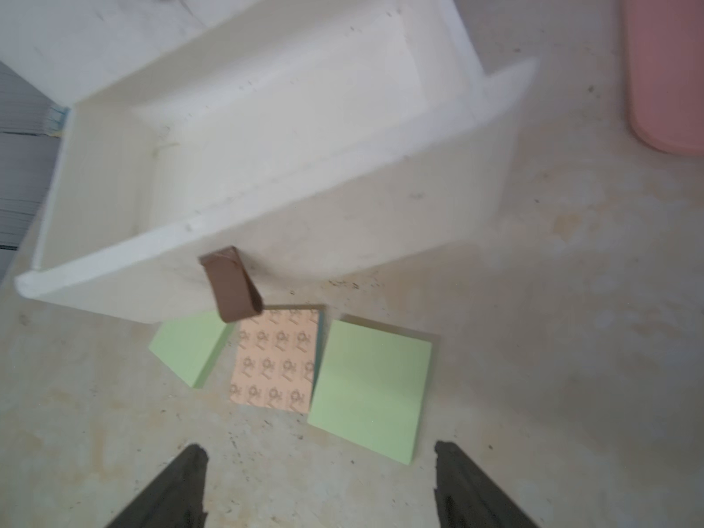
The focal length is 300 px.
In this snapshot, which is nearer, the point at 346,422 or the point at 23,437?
the point at 346,422

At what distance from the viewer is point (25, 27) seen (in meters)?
0.15

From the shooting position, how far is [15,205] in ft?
1.50

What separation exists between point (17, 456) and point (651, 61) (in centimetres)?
70.1

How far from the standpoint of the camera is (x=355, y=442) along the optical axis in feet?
0.67

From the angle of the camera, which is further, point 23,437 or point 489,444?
point 23,437

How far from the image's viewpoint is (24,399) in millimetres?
327

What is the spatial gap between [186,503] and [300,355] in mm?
163

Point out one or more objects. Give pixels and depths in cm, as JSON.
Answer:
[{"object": "open drawer", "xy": [125, 270], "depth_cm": 13.1}]

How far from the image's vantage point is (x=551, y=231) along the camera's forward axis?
0.23 meters

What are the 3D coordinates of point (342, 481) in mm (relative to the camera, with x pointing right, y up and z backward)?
(-8, -143, -205)

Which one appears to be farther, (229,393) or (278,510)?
(229,393)

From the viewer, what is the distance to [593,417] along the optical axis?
183 millimetres

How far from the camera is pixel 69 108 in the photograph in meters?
0.18

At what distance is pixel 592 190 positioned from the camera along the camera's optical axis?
0.747 feet

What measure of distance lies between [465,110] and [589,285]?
0.542 feet

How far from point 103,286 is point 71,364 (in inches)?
11.94

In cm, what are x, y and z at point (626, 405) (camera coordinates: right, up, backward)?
(15.4, -7.5, -18.1)
